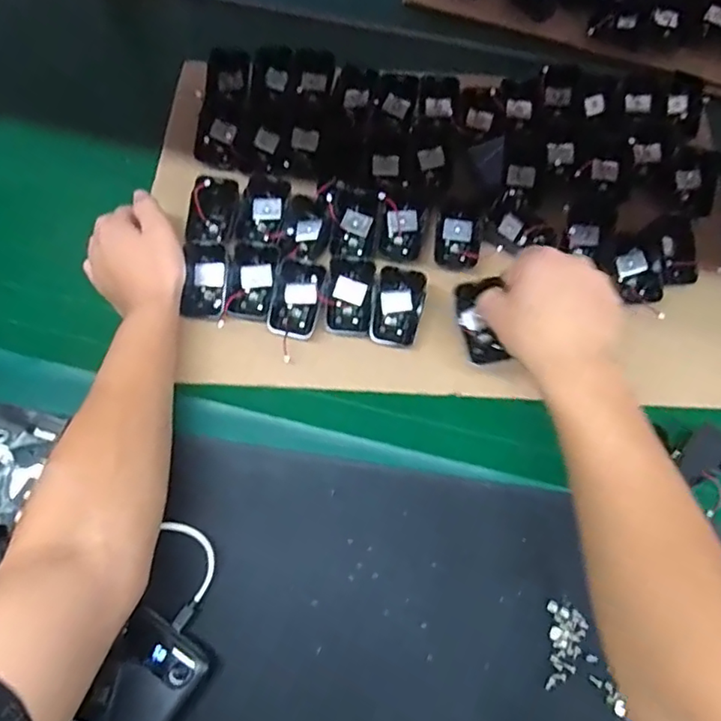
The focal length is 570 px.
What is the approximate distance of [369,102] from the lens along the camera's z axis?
0.618 m

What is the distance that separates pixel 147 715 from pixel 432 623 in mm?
207

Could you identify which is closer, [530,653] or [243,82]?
[530,653]

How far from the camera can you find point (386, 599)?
439 mm

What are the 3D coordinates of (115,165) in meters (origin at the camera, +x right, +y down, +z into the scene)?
(-0.387, -0.308, 0.902)

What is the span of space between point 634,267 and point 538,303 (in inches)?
9.02

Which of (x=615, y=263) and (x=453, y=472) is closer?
(x=453, y=472)

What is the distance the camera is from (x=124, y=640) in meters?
0.398

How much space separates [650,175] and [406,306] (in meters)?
0.308

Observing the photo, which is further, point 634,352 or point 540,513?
point 634,352

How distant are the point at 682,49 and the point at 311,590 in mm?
699

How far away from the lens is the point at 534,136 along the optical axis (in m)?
0.611

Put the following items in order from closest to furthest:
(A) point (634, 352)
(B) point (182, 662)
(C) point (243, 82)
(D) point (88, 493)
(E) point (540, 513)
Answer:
(D) point (88, 493)
(B) point (182, 662)
(E) point (540, 513)
(A) point (634, 352)
(C) point (243, 82)

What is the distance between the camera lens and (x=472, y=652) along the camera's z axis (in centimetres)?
42.5

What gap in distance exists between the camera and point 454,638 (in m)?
0.429

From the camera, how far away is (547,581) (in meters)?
0.447

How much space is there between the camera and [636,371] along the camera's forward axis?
0.513 m

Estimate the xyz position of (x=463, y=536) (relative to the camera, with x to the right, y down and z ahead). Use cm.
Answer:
(8.2, 14.0, 45.5)

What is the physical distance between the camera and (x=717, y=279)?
55.3 cm

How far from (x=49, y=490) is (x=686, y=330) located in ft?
1.760

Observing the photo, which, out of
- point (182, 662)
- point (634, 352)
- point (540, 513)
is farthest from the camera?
point (634, 352)

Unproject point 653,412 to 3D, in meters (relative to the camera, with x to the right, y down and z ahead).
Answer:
(0.258, 0.046, 0.505)

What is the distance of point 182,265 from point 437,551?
32.7cm
